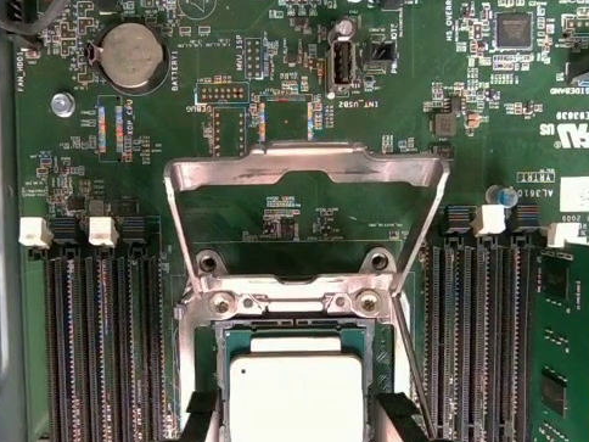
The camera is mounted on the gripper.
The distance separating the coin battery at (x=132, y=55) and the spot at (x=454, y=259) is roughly one hundred twenty-one millimetres.
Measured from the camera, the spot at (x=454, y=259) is one hundred fifty-seven millimetres away.
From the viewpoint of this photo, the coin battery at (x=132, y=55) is one hundred forty-seven millimetres away.
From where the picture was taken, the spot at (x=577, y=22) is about one hundred fifty-nine millimetres away.
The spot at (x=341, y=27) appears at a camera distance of one hundred forty-four millimetres.
